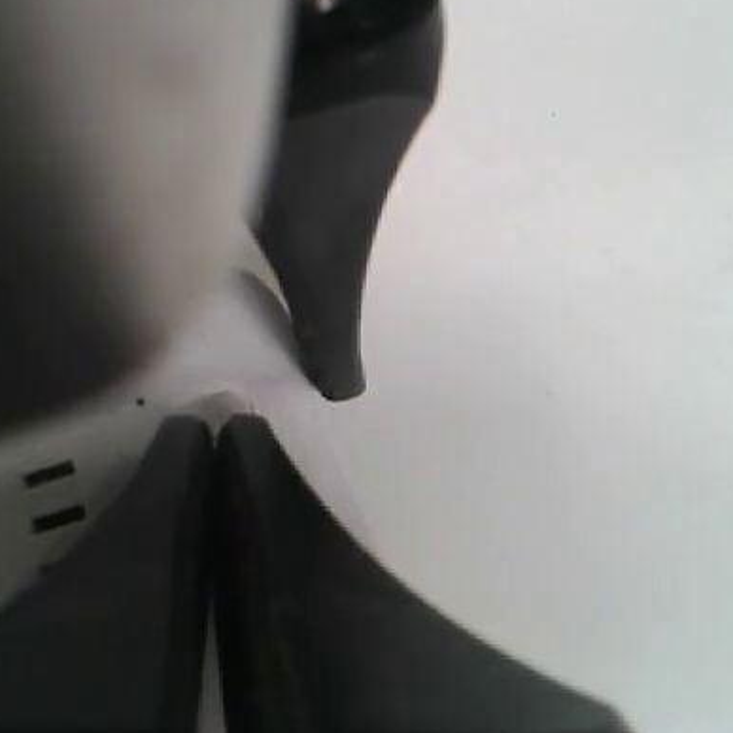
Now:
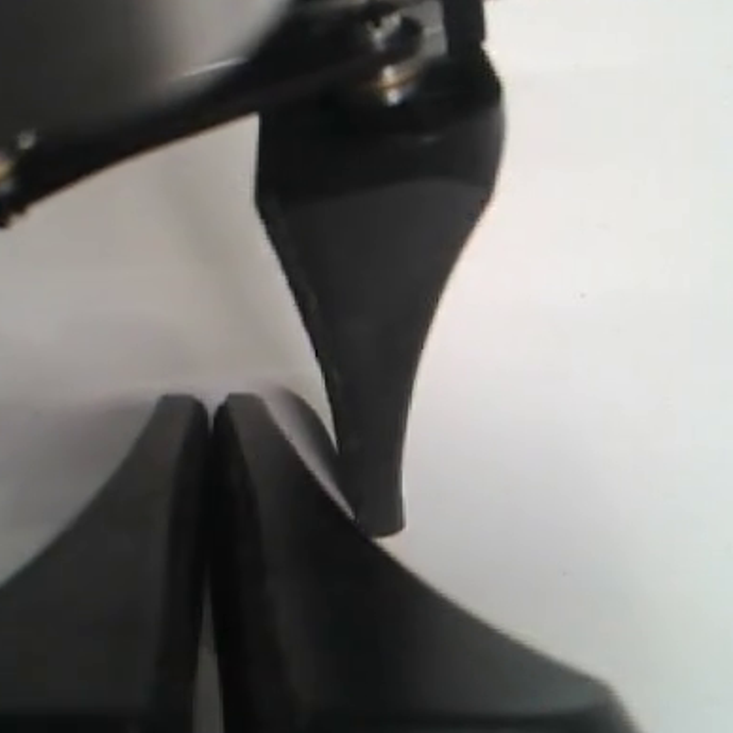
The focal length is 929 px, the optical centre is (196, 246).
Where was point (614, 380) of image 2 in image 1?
[662, 88]
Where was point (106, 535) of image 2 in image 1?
on the gripper
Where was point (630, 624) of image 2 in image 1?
[683, 345]
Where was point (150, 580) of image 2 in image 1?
on the gripper
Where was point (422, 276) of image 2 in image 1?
moved
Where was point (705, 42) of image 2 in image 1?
out of view
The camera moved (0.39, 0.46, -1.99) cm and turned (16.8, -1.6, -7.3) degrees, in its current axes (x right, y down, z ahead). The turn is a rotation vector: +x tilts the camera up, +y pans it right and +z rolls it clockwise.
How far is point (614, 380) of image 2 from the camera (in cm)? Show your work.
Match in image 1: (662, 88)
Lens distortion: small
With the camera's turn undone = (662, 88) rotated by (-16.8, 1.6, 7.3) degrees = (695, 425)
Shift in x = 695 - 614 = 81 px
Pixels from centre = 695 - 196 = 499 px
Depth = (focal length * move right - pixels from centre * move ahead) / shift = (929 * 0.39 - 499 * (-1.99)) / 81 = (362.31 - (-993.01)) / 81 = 1355.32 / 81 = 16.7 cm
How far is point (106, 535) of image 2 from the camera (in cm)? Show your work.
Match in image 1: it moves with the camera, so can't triangulate
Depth ~ 8.1 cm
